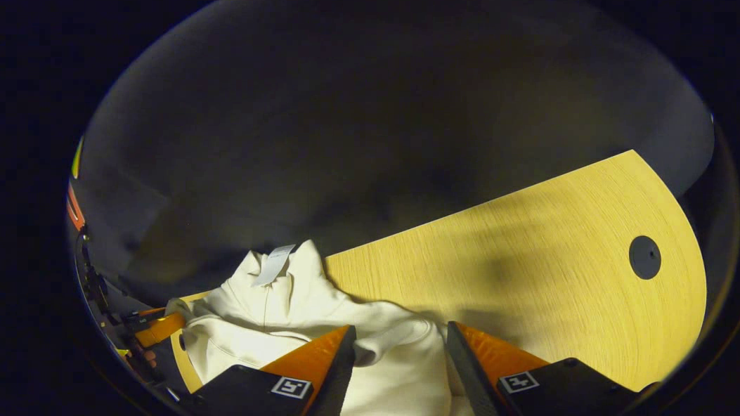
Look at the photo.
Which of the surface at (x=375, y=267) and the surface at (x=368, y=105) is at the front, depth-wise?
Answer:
surface at (x=368, y=105)
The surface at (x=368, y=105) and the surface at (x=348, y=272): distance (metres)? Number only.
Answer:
0.198
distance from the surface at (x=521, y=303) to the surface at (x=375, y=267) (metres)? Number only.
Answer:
0.157
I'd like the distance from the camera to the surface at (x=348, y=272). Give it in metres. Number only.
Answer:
0.250
